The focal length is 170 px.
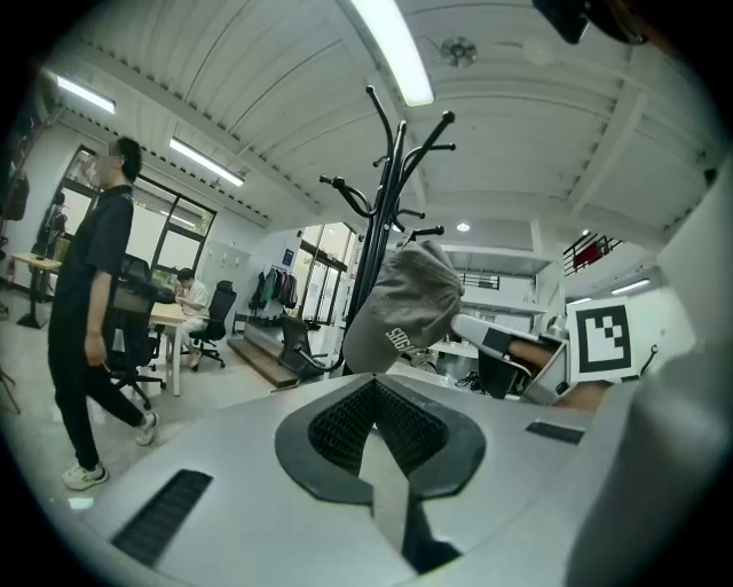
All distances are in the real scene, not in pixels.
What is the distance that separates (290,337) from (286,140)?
2.18m

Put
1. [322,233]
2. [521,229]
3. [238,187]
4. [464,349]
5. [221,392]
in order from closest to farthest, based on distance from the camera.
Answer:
[464,349] < [221,392] < [521,229] < [238,187] < [322,233]

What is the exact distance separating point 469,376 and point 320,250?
14.662ft

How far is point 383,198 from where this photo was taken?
333 mm

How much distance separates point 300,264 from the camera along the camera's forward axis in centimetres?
430.2

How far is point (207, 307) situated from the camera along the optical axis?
1.80 m

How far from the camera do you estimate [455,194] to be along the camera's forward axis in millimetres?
1861

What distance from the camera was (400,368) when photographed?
173.6 cm

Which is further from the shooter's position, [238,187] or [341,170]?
[238,187]

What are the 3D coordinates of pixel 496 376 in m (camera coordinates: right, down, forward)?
(0.152, 0.099, 0.165)

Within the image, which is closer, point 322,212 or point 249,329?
point 322,212

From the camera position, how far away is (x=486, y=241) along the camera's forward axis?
210.3cm

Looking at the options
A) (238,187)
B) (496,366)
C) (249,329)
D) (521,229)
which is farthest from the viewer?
(249,329)

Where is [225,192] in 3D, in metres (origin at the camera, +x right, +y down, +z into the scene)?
(-2.765, -1.959, 2.486)

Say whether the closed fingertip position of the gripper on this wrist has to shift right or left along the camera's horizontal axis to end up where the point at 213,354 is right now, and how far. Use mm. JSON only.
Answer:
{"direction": "left", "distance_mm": 2155}

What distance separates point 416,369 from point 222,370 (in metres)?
2.37

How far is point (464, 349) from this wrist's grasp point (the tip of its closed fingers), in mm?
1298

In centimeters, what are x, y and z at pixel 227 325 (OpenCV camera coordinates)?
(-301.1, 68.3, 306.9)

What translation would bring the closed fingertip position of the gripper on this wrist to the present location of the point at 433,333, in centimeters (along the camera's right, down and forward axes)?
(7.5, -0.3, 9.9)

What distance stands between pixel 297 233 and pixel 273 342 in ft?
8.90

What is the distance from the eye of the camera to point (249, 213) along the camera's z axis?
311.6cm

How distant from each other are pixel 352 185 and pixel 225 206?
268.7cm

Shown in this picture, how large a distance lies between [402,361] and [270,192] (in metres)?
3.33

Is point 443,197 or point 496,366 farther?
point 443,197

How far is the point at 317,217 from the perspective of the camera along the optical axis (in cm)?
294.5

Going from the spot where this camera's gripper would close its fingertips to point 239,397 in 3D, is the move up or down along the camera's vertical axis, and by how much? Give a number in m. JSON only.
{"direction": "down", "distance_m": 1.014}

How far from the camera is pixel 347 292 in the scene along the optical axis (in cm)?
166.7
